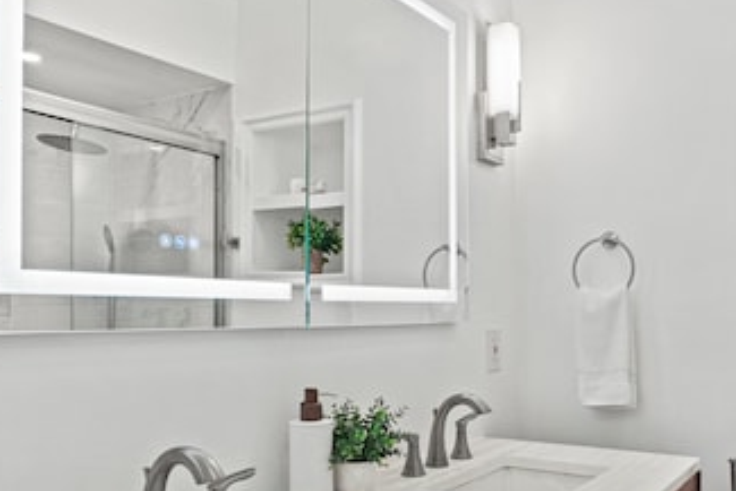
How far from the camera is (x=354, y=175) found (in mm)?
1721

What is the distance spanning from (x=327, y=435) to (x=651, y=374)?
3.63 ft

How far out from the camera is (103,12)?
1.24m

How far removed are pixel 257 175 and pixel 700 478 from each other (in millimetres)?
1432

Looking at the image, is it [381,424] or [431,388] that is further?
[431,388]

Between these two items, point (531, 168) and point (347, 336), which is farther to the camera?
point (531, 168)

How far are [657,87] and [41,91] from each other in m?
1.63

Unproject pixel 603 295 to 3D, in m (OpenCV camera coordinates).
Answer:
(0.67, 0.14, 2.07)

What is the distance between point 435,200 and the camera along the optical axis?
2.00 metres

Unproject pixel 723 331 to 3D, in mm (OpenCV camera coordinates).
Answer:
(977, 235, 1943)

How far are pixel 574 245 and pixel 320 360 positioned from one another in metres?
1.01

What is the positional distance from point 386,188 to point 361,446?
65 cm

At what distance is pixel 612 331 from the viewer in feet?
6.74

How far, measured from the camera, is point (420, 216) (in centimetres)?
194

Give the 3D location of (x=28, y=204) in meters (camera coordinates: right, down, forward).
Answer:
(-0.46, -0.05, 1.11)

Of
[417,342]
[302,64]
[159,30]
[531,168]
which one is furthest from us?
[531,168]

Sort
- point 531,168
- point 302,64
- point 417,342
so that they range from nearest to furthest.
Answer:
1. point 302,64
2. point 417,342
3. point 531,168

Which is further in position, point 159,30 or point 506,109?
point 506,109

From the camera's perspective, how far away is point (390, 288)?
1801 millimetres

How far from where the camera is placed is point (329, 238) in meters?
1.62

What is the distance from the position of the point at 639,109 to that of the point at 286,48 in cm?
111

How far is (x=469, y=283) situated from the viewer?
2.09 meters

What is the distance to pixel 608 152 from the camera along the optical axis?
219 cm
